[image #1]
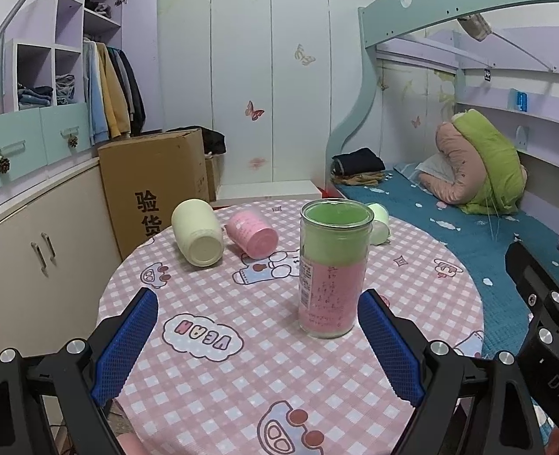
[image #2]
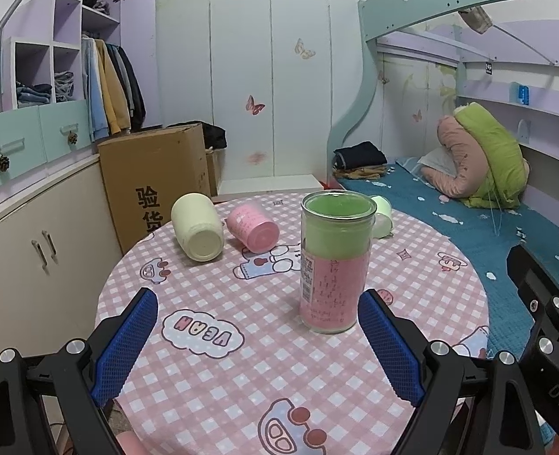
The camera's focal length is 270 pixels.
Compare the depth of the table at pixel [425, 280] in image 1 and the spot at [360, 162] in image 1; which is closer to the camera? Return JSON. {"value": "table at pixel [425, 280] in image 1"}
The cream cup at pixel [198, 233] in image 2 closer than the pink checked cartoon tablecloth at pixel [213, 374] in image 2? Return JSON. {"value": false}
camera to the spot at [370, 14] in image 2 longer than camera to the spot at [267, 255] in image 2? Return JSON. {"value": true}
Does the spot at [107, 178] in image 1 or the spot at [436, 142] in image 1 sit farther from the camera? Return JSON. {"value": "spot at [436, 142] in image 1"}
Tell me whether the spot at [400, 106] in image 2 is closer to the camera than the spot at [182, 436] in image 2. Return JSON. {"value": false}
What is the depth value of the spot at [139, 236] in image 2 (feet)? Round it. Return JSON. {"value_ft": 4}
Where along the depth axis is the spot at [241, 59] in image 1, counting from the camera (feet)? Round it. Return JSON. {"value_ft": 5}
